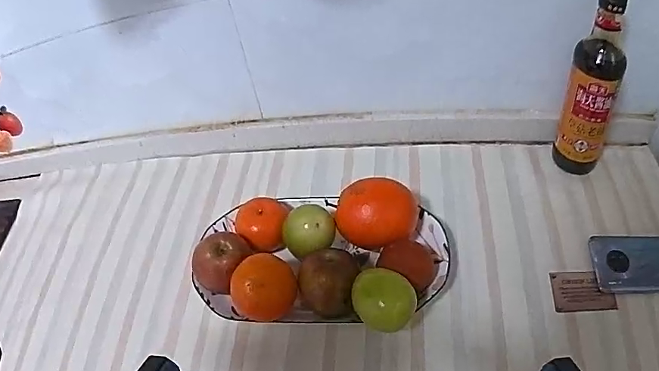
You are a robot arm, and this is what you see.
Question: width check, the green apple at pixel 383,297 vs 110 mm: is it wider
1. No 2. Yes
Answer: 1. No

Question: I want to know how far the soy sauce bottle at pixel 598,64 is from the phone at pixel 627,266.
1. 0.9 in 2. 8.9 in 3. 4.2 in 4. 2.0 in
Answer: 2. 8.9 in

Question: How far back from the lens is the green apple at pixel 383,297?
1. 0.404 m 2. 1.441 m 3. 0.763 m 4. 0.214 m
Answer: 1. 0.404 m

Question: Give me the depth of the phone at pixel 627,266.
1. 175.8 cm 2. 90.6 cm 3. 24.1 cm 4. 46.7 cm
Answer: 4. 46.7 cm

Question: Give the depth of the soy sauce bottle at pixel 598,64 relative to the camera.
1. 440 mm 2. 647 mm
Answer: 1. 440 mm

